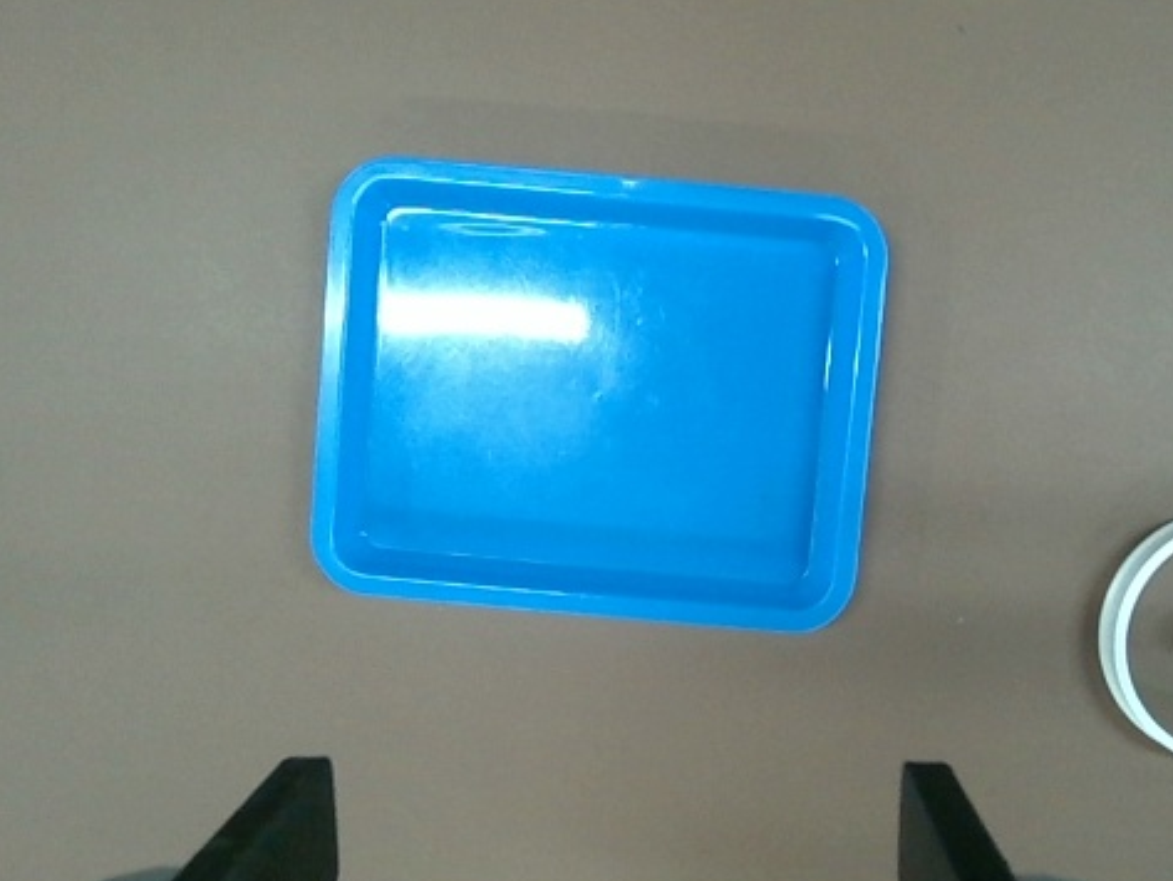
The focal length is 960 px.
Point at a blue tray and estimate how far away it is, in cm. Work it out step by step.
Pixel: (596, 405)
Endpoints: (324, 371), (868, 417)
Size in pixels = √((868 − 324)² + (417 − 371)²) = 546 px
Actual size ≈ 33.1 cm
Distance from the camera = focal length × actual size / size in pixels = 960 × 33.1 / 546 = 58.2 cm
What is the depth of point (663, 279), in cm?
60.1
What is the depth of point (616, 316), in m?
0.60
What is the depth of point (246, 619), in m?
0.61
